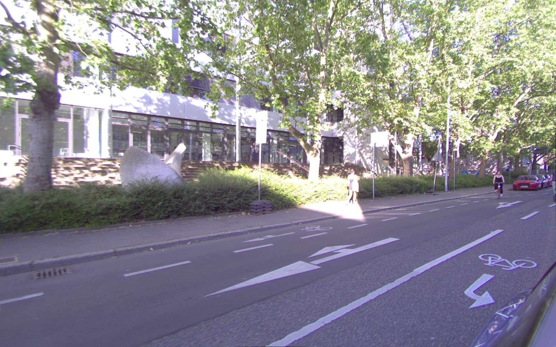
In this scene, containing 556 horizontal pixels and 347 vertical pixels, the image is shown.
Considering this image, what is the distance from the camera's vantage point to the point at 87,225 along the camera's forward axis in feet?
23.2

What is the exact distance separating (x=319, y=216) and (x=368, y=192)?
257 inches

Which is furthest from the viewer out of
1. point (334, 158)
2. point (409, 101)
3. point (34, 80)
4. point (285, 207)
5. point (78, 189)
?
point (334, 158)

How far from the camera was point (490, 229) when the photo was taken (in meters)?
7.49

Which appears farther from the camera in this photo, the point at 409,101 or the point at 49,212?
the point at 409,101

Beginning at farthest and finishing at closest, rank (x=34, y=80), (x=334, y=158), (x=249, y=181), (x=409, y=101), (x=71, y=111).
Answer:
(x=334, y=158)
(x=409, y=101)
(x=71, y=111)
(x=249, y=181)
(x=34, y=80)

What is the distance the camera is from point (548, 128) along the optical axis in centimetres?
4289

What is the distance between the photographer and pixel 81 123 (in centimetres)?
2487

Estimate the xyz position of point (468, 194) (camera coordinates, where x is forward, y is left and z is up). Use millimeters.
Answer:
(19564, -13198, -1603)

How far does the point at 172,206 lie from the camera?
28.1 ft

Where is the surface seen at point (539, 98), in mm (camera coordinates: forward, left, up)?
(36870, -34066, 8866)

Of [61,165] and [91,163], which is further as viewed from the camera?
[91,163]

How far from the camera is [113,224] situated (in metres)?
7.47

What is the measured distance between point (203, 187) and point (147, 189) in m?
2.03

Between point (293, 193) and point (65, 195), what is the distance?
736cm

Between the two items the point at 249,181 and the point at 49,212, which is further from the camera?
the point at 249,181

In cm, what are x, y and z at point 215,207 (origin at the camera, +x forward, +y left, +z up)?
(954, 197, -120)

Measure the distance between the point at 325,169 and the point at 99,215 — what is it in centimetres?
1989

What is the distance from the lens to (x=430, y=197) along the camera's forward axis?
16.9 metres

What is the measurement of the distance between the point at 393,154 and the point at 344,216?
2564 centimetres

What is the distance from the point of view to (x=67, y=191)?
763cm

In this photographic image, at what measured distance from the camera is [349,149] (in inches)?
1255

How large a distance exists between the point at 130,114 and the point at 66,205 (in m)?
19.3
